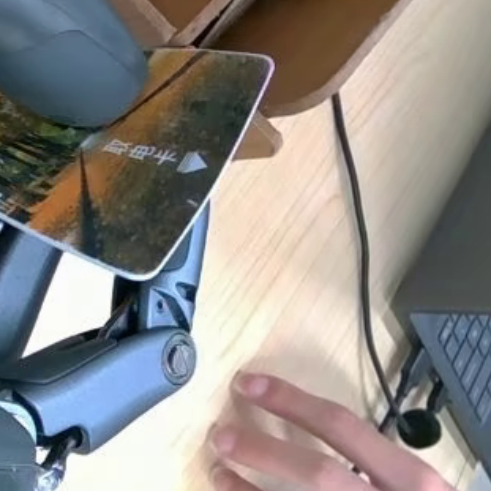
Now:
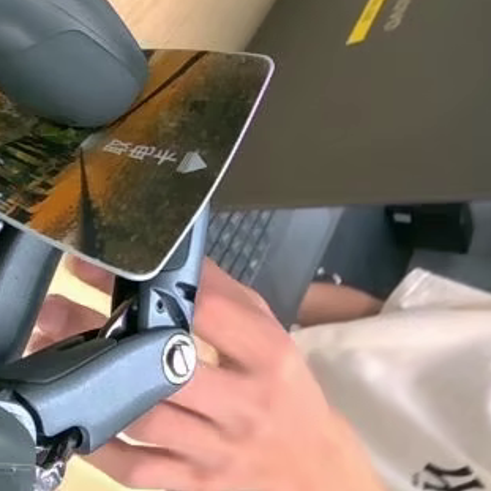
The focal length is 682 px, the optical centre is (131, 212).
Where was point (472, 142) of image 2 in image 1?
out of view
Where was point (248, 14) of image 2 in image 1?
[490, 83]
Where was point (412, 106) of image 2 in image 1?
out of view
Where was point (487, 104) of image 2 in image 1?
out of view
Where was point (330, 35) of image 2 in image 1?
out of view
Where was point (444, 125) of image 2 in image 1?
out of view
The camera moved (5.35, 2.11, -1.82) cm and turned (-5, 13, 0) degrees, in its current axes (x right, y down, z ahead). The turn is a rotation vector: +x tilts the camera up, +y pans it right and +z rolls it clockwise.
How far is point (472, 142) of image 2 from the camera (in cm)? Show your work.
In image 1: out of view, so can't triangulate
Depth by eye ≈ 33.5 cm
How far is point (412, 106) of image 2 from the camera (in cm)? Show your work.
In image 1: out of view, so can't triangulate
Depth by eye ≈ 38.2 cm
